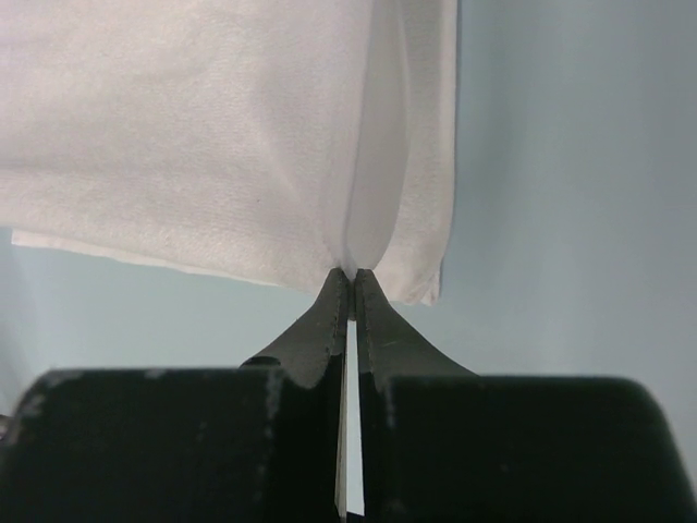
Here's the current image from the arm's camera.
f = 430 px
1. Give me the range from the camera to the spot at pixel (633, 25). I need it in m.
0.165 m
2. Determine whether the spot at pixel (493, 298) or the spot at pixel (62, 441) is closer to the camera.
the spot at pixel (62, 441)
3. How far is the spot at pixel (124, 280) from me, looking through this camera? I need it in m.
0.323 m
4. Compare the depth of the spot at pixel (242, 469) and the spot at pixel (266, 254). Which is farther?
the spot at pixel (266, 254)
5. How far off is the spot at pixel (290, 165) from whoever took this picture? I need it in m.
0.231 m
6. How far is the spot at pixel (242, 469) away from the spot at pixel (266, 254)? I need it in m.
0.228 m
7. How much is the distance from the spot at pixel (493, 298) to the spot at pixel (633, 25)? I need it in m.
0.128 m
